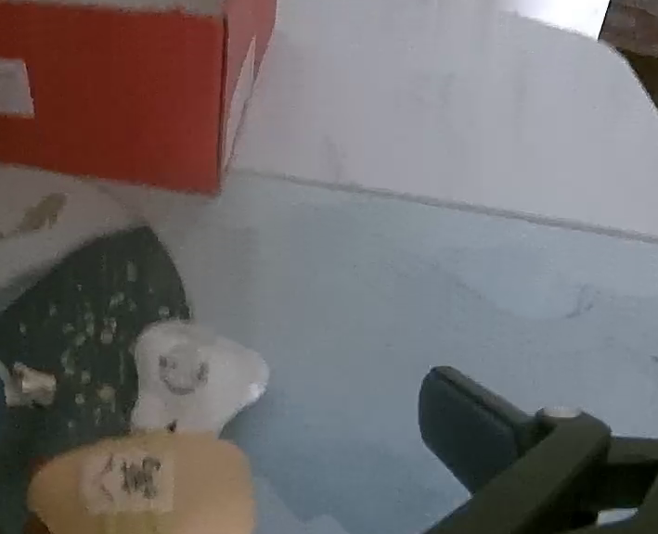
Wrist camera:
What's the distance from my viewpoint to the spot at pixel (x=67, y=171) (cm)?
Around 36 cm
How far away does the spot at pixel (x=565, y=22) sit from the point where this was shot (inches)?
Around 51 in
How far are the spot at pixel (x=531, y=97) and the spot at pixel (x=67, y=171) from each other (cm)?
Around 33 cm
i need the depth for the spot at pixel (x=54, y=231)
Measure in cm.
Around 33 cm
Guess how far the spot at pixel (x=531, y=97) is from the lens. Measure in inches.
Around 19 in
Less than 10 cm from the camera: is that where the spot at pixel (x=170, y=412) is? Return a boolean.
False
